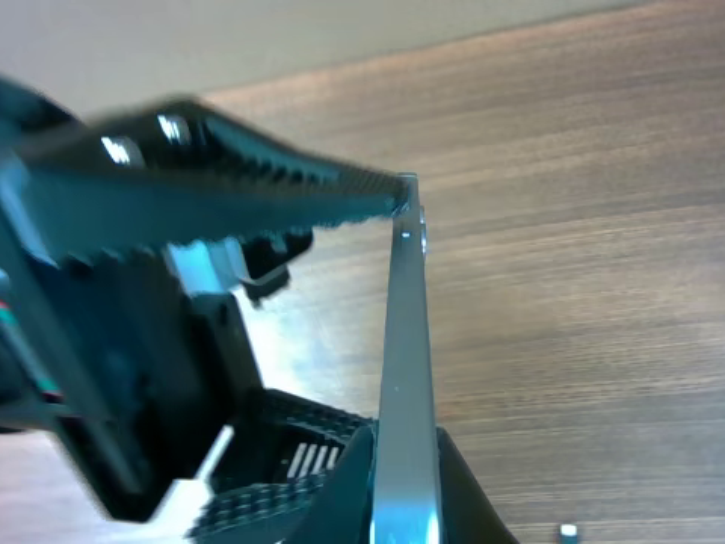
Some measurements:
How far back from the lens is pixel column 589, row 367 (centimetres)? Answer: 36.9 cm
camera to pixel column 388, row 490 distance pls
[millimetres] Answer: 71 mm
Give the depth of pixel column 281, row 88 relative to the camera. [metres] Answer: 0.562 m
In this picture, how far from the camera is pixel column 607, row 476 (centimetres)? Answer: 33.9 cm
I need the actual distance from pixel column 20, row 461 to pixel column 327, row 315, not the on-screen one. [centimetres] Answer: 31.4 cm
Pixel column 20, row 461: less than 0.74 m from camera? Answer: Yes
